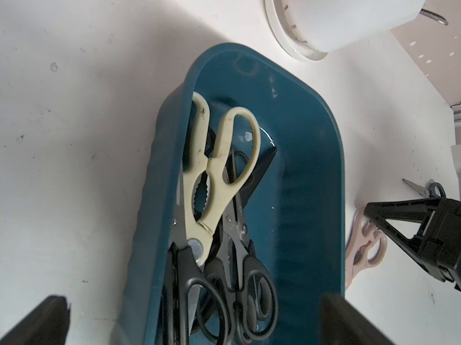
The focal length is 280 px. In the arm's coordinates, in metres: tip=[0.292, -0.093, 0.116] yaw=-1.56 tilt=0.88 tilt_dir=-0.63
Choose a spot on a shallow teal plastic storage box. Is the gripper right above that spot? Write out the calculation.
Shallow teal plastic storage box: at (296, 203)
Where the gripper would land: (100, 259)
Offset right in the picture ≈ 0.169 m
Offset up in the picture ≈ 0.035 m
Picture right, in the arm's axes = (cos(yaw), sin(yaw)) = (cos(-1.56), sin(-1.56)) = (0.011, -1.000)
Picture up, in the arm's axes = (-sin(yaw), cos(yaw)) = (1.000, 0.011)
Move = offset right * picture right + offset up * picture up = 0.169 * (0.011, -1.000) + 0.035 * (1.000, 0.011) = (0.037, -0.169) m
Target = tip + move = (0.292, -0.093) + (0.037, -0.169) = (0.329, -0.262) m
Distance to move = sqrt(0.037^2 + (-0.169)^2) = 0.173 m
Lined up (within 0.02 m)? 0.173 >= 0.02, so no
